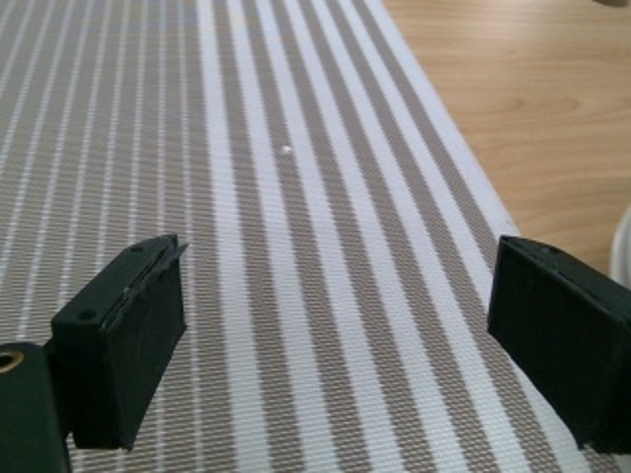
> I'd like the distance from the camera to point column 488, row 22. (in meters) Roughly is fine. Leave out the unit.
0.36
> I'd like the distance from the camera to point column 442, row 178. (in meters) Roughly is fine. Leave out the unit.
0.24
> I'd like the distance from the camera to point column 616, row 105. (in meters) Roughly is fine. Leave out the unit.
0.31
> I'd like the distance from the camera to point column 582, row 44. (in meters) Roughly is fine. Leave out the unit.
0.35
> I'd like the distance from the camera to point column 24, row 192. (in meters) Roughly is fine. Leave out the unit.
0.19
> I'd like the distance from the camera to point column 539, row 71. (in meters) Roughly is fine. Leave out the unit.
0.32
